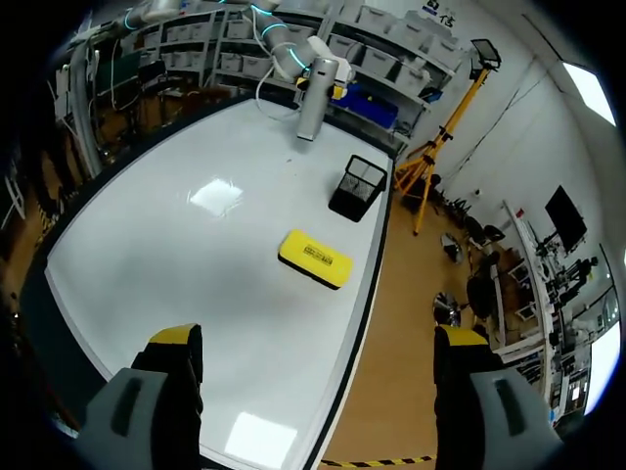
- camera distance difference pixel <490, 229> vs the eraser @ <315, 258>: 98.5 cm
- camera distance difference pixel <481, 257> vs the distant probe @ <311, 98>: 169.8 cm
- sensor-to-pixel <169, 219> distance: 28.4 cm
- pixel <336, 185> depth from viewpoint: 46.5 cm
